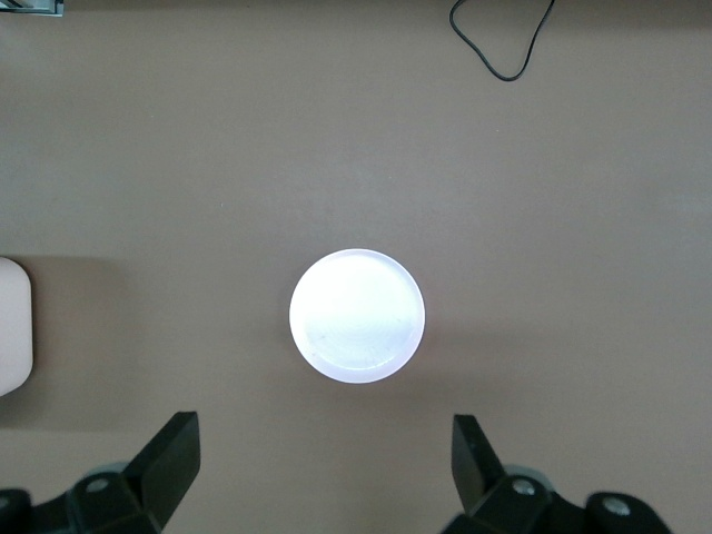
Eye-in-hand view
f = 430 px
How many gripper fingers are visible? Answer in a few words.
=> Two gripper fingers
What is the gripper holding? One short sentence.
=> The gripper isn't holding anything.
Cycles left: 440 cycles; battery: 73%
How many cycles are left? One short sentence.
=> There are 440 cycles left.
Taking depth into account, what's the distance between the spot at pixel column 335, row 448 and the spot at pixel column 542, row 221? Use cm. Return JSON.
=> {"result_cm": 43.3}
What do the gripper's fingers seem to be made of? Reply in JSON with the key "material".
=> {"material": "black plastic or metal"}
